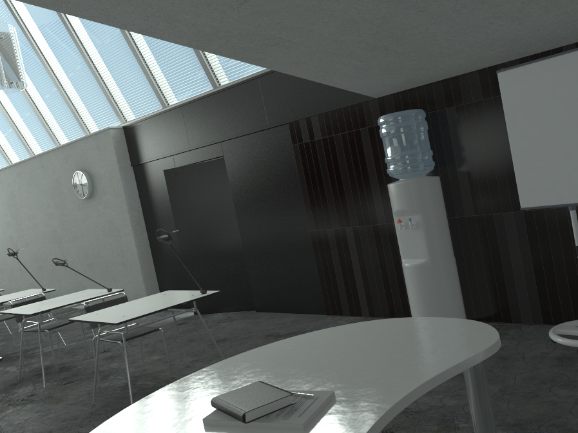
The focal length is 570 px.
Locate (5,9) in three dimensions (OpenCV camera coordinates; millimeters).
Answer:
(-3966, -2897, 7985)

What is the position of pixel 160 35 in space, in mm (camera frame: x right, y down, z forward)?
(-753, -1064, 3354)

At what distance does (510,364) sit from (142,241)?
5353mm

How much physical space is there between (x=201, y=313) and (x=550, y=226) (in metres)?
4.23

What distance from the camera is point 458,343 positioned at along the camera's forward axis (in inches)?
73.5

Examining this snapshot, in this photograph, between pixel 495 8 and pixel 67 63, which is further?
pixel 67 63

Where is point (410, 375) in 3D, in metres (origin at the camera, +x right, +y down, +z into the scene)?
(0.35, 0.46, 1.64)

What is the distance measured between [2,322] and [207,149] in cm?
492

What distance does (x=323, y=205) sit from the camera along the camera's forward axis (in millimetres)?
5591

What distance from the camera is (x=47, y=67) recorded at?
26.4 ft

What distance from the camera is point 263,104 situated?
591cm

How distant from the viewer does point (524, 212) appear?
4.28 meters

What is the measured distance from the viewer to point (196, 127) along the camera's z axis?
22.0ft

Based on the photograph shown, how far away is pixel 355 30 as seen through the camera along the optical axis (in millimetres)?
3460

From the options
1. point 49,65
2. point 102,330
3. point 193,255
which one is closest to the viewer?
point 102,330

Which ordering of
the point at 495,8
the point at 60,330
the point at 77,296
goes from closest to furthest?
the point at 495,8
the point at 77,296
the point at 60,330

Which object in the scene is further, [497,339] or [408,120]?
[408,120]

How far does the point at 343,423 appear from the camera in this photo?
4.59 ft

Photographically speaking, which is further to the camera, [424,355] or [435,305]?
[435,305]

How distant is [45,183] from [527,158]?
25.1ft

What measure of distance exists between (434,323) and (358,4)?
1836 millimetres

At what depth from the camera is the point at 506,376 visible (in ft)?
11.4

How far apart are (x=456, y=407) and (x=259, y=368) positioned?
168 cm
